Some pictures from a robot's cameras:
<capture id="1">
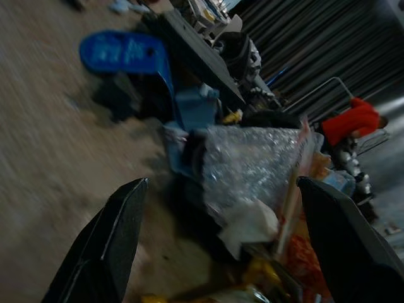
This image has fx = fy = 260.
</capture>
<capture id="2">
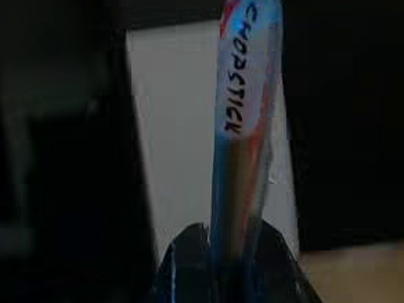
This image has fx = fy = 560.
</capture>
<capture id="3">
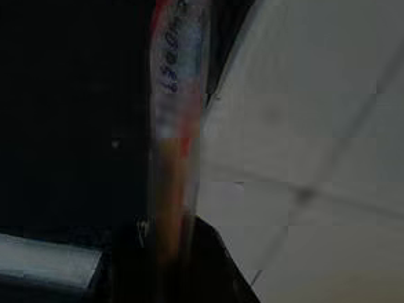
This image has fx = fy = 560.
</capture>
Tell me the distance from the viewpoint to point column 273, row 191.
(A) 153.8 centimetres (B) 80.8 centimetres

(B)

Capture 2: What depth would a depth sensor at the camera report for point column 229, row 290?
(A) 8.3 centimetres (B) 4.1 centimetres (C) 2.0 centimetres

(A)

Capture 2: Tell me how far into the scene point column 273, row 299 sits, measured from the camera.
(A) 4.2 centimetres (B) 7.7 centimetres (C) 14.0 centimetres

(B)

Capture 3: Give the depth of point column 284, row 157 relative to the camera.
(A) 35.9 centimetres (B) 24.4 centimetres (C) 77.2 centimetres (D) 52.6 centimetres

(C)

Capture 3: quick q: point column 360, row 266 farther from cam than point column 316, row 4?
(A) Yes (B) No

(A)

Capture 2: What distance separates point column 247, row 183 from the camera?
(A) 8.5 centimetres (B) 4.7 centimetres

(A)

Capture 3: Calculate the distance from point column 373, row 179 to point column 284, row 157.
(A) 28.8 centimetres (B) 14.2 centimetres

(B)

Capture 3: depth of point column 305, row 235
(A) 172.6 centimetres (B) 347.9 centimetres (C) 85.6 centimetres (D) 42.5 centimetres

(C)

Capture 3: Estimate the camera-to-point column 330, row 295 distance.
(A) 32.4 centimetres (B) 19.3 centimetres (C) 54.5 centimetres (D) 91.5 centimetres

(D)

